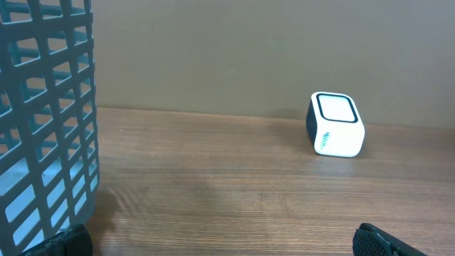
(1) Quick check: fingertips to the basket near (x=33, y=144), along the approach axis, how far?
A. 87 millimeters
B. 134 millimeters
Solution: A.
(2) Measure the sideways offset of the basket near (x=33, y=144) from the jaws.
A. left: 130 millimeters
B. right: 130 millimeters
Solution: A.
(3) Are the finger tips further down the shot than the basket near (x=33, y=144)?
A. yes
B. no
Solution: A.
